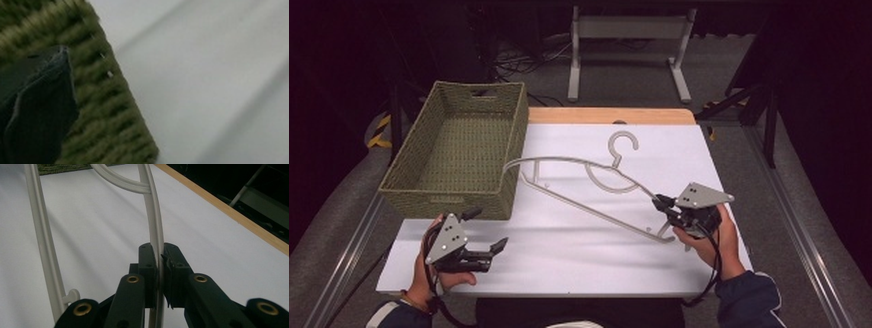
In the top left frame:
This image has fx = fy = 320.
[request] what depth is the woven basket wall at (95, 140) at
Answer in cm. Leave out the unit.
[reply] 16.4
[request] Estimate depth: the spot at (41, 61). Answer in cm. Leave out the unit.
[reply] 8.9
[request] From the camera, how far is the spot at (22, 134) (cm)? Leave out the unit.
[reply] 7.5
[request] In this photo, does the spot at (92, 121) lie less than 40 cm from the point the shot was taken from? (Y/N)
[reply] Y.
